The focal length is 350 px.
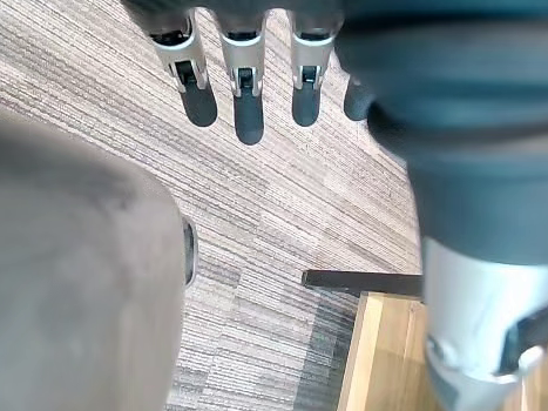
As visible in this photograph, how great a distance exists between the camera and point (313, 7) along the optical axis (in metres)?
0.08

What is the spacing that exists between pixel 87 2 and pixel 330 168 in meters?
0.39

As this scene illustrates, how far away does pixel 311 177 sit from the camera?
54.7 cm

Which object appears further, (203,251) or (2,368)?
(203,251)

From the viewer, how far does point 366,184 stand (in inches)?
24.38

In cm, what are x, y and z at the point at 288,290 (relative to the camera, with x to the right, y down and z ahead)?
(2.0, 11.8, 49.5)

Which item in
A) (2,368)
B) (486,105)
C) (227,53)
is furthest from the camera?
(227,53)

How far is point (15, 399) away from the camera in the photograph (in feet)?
0.30

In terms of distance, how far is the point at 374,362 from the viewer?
42.4cm

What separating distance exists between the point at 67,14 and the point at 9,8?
4.9cm

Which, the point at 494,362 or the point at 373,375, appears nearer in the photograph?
the point at 494,362

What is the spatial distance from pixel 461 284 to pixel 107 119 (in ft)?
1.27

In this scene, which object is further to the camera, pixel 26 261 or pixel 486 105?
pixel 26 261

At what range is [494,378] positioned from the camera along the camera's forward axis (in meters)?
0.07

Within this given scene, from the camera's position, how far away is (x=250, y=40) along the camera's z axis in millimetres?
117

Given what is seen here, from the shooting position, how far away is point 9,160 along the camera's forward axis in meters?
0.12

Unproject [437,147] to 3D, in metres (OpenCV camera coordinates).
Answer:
(0.023, -0.008, 0.050)

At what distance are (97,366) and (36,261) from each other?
41 millimetres

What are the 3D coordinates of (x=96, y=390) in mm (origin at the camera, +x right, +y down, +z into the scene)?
(-58, 61, 117)

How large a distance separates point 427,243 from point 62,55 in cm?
40.4

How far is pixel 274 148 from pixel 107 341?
414mm

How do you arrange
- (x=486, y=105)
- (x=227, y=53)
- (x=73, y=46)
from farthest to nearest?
1. (x=73, y=46)
2. (x=227, y=53)
3. (x=486, y=105)

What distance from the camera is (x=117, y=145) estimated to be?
37.3cm
